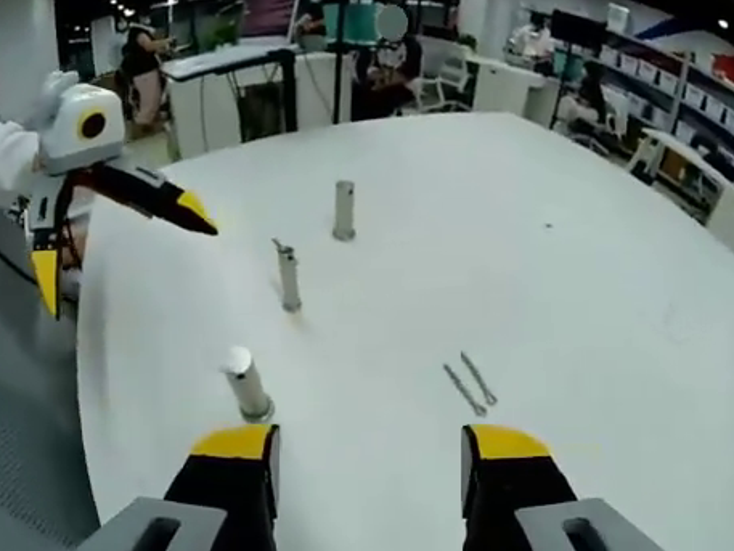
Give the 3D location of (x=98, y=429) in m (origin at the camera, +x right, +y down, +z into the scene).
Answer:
(-0.205, 0.119, 0.183)

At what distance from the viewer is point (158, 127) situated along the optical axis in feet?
9.598

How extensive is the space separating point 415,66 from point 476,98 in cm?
128.6

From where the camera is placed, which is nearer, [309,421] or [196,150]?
[309,421]

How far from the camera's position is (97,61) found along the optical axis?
298.7 cm

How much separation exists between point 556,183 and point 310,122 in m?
1.788

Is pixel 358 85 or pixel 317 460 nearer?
pixel 317 460

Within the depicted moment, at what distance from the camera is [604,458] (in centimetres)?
19.3

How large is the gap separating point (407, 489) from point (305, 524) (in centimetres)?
6.7

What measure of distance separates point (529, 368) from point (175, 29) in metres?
5.339

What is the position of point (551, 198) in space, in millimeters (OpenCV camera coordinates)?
(311, -130, 508)

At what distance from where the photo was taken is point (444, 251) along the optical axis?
0.373 m

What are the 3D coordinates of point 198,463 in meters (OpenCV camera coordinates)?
(-0.045, 0.050, 0.073)

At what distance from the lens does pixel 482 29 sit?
13.382 ft

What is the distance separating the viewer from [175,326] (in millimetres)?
268

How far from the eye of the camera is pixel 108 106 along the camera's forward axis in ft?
0.600

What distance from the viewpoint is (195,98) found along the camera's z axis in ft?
5.366

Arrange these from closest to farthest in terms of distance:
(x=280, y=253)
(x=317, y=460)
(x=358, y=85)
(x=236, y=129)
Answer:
(x=317, y=460)
(x=280, y=253)
(x=236, y=129)
(x=358, y=85)

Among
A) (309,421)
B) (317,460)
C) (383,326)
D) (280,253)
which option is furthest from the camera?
(383,326)

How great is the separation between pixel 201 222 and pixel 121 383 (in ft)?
0.505

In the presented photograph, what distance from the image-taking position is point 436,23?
13.746 feet

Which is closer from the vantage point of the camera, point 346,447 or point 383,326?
point 346,447

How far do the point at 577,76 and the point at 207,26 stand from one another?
4.710 m
